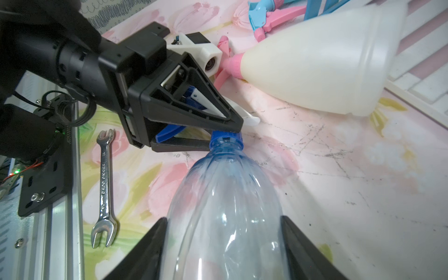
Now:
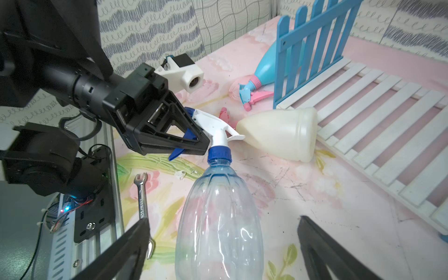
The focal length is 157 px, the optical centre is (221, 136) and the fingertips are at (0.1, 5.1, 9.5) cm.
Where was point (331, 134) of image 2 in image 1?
[406, 70]
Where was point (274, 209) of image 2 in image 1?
[297, 189]
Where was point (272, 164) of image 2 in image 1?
[296, 120]
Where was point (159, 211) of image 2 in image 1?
[127, 181]
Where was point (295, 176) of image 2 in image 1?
[334, 139]
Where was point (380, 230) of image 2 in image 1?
out of view
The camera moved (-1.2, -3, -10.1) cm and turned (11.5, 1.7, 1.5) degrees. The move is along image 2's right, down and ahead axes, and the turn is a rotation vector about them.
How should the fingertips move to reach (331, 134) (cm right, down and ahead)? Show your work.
Match in image 1: (406, 70)
Lens distortion: small
Without the rotation = (406, 70) rotated by (-11.5, -1.7, -1.5) degrees = (383, 102)
Shift in x = 383 - 331 = 52 px
Pixels from centre = 383 - 221 = 162 px
Depth = (focal length * move right - pixels from centre * move ahead) / shift = (157 * (-1.2) - 162 * (-10.1)) / 52 = (-188.4 - (-1636.2)) / 52 = 1447.8 / 52 = 27.8 cm
Right of the camera = (x - centre x) * depth / focal length = (331 - 221) * 27.8 / 157 = 19.5 cm
Down from the camera = (y - centre y) * depth / focal length = (134 - 136) * 27.8 / 157 = -0.4 cm
Offset = (right, down, depth) - fingertips = (19.5, -0.4, 27.8) - (0.1, 5.1, 9.5) = (19.4, -5.5, 18.3) cm
Between the fingers? no
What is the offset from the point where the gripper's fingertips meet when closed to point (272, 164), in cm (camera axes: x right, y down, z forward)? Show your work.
Match in image 1: (296, 120)
Lens distortion: small
Without the rotation = (296, 120) rotated by (-11.5, -1.7, -1.5) degrees = (290, 150)
Shift in x = 290 - 272 = 18 px
Pixels from centre = 290 - 221 = 69 px
Depth = (focal length * move right - pixels from centre * move ahead) / shift = (157 * (-1.2) - 69 * (-10.1)) / 18 = (-188.4 - (-696.9)) / 18 = 508.5 / 18 = 28.2 cm
Right of the camera ≈ 9.2 cm
Down from the camera ≈ 4.7 cm
Offset = (right, down, depth) - fingertips = (9.2, 4.7, 28.2) - (0.1, 5.1, 9.5) = (9.1, -0.4, 18.7) cm
Between the fingers? no
